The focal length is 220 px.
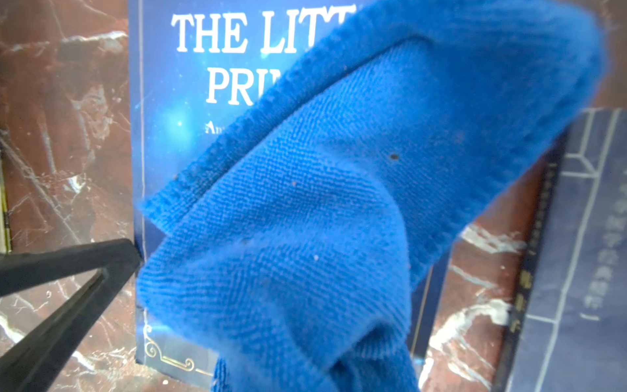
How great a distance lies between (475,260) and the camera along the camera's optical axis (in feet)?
0.30

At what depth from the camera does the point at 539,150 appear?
7.4cm

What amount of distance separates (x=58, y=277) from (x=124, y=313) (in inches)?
2.38

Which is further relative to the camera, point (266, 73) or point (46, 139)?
point (46, 139)

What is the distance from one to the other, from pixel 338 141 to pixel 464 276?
74 millimetres

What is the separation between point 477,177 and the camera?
0.257ft

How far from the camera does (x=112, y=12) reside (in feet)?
0.36

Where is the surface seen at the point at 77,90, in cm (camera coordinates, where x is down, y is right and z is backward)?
(-5.5, -13.3, -11.9)

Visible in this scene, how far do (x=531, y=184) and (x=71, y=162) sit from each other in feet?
0.75

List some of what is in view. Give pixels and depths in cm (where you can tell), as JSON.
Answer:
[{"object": "cover", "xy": [168, 101], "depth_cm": 10.1}, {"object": "cloth", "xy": [322, 203]}]

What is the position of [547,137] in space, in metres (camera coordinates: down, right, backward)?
(-0.018, 0.075, -0.073)

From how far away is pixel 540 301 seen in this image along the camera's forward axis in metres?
0.08

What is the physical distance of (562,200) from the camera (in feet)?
0.25

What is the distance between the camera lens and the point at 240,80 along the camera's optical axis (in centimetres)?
9.2

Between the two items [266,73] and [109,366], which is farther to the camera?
[109,366]

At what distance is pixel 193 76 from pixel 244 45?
0.03 m

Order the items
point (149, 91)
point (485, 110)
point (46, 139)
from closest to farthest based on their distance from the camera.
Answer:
point (485, 110) → point (149, 91) → point (46, 139)

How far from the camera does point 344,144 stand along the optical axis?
77 millimetres
